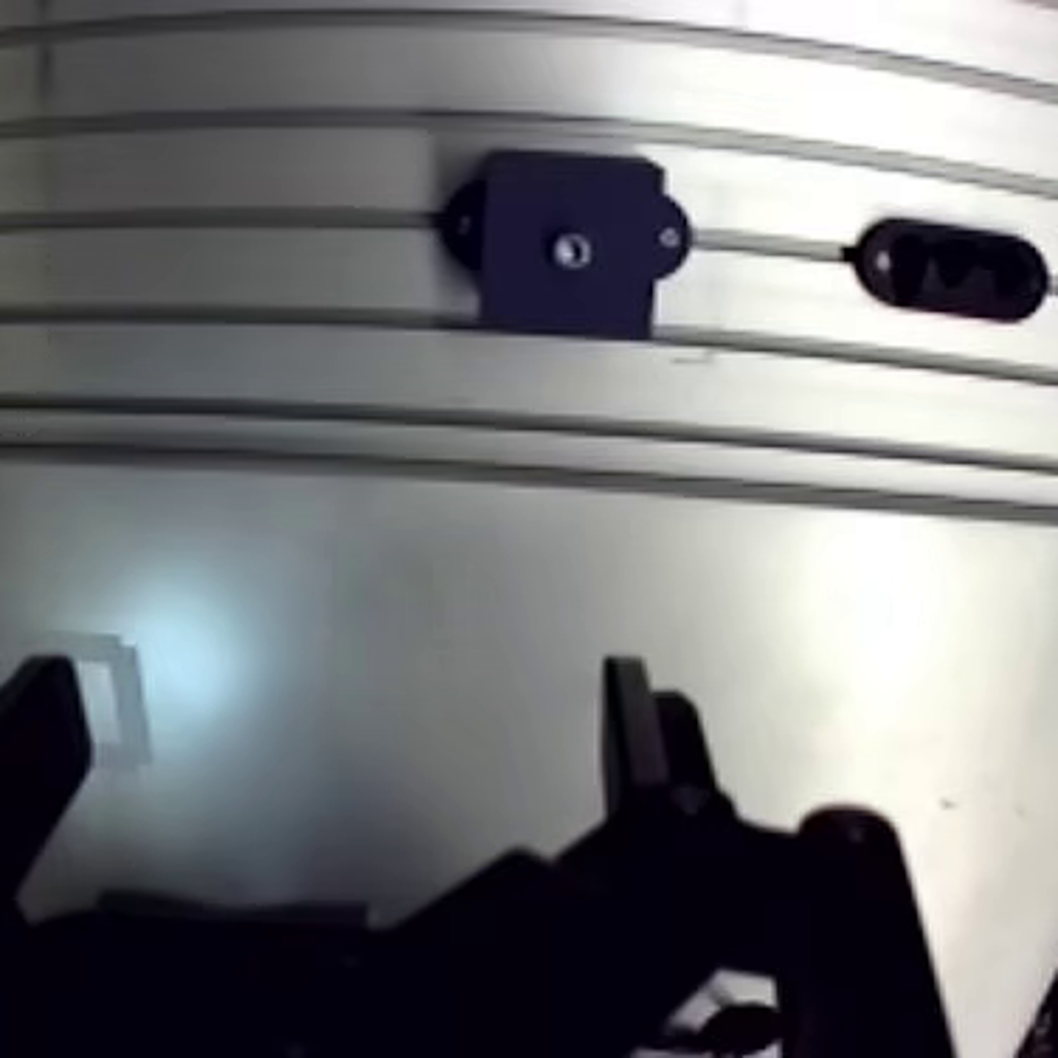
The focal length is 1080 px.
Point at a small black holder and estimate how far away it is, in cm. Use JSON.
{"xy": [564, 226], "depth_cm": 43.5}
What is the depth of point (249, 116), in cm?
48.5
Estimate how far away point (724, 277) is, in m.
0.510
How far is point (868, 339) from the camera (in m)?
0.520
